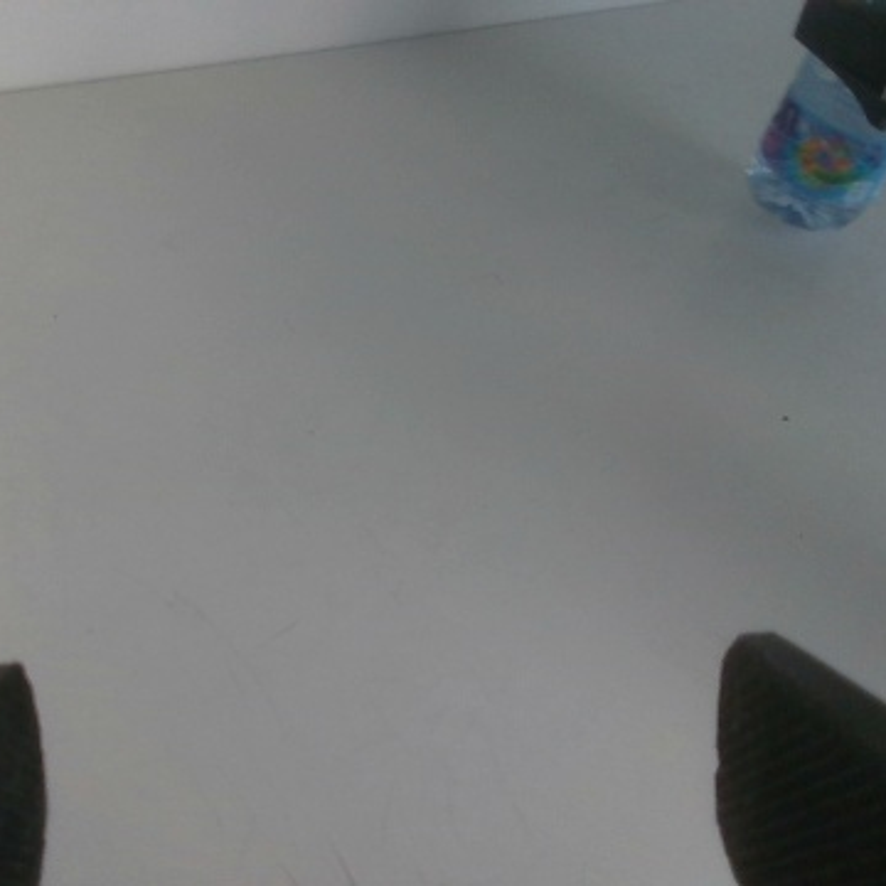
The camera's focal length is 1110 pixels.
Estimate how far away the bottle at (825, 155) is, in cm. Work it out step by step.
True span ~ 6.5 cm
Endpoints: (770, 120), (880, 190)
Apparent span = sqrt((880 - 770)**2 + (190 - 120)**2) = 130 px
Distance from the camera = focal length * true span / apparent span = 1110 * 6.5 / 130 = 55.5 cm
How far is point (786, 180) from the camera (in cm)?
58.4
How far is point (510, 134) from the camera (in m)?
0.655
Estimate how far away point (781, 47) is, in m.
0.753
